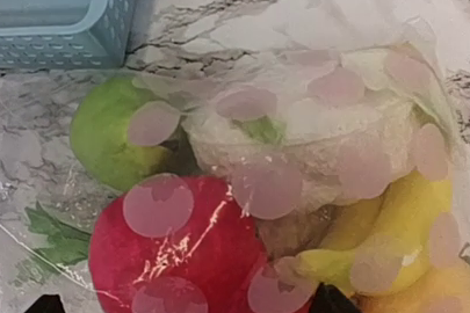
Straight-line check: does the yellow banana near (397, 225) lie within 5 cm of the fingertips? no
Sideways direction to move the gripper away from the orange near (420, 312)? left
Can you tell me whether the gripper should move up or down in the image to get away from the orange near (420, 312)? up
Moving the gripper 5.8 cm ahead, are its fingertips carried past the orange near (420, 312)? yes
